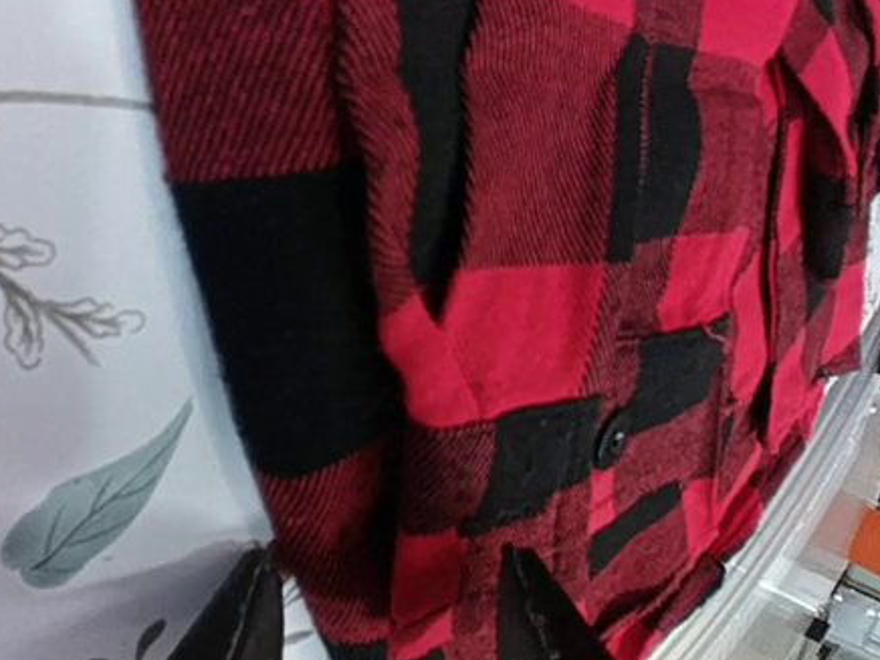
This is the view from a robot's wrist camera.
If this photo were mirrored horizontally, on which side of the black button near (610, 445) would the gripper appear, left or right?
=> right
Sliding the black button near (610, 445) straight sideways out of the frame, which way is the longer trip, right or left?
=> left
